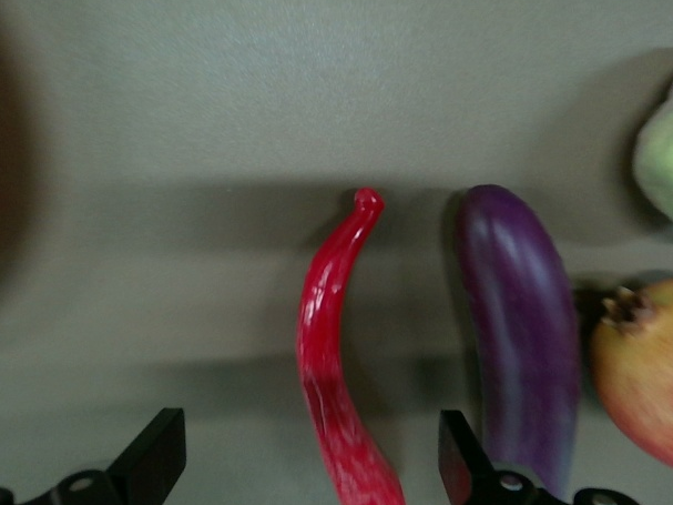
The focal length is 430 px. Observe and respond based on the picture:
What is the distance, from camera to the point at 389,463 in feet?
0.69

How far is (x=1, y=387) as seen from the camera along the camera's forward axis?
185mm

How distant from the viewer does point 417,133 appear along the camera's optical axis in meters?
0.17

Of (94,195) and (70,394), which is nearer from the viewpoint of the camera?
(94,195)

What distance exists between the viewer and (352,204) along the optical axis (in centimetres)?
17.6

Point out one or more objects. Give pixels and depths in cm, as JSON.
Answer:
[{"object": "red chili pepper", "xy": [335, 364], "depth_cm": 17.8}]

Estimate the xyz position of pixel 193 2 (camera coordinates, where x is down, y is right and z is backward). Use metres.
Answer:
(-0.088, -0.051, -0.152)

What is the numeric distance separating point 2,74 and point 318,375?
160mm

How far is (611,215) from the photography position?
0.19 metres

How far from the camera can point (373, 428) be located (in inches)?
8.10

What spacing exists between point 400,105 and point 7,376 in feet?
0.66

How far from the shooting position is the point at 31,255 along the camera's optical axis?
0.17 m

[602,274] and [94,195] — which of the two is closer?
[94,195]

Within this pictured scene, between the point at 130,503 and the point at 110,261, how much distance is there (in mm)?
97

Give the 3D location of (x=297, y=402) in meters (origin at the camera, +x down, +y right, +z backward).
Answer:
(0.069, -0.018, -0.198)

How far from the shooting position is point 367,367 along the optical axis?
0.20m

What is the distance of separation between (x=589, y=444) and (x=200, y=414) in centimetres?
19.5
